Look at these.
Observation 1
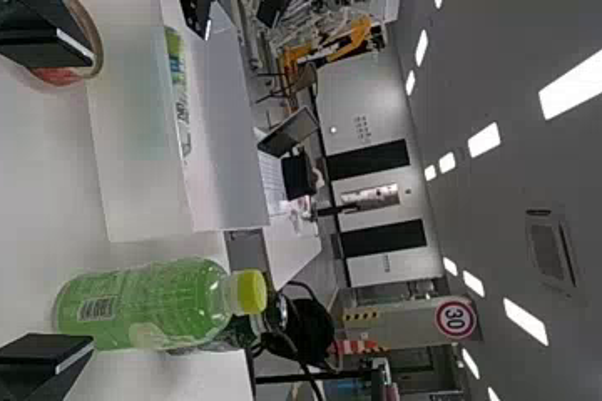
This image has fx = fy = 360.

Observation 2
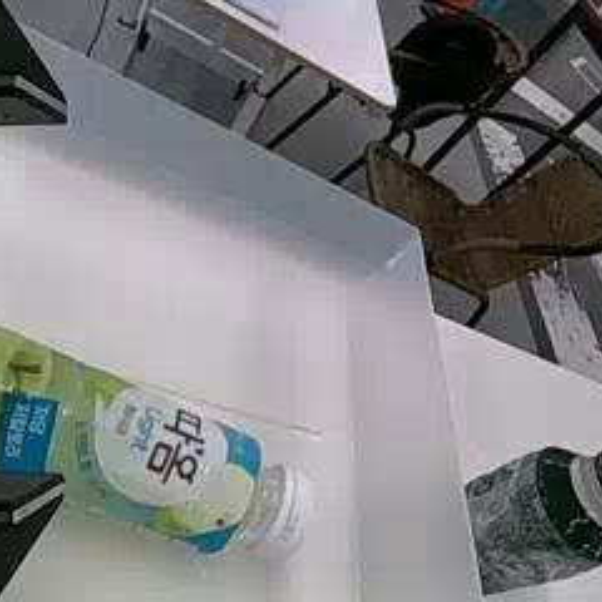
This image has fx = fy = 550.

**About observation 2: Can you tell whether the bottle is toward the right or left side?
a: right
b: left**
a: right

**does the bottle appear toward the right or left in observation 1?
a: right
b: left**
b: left

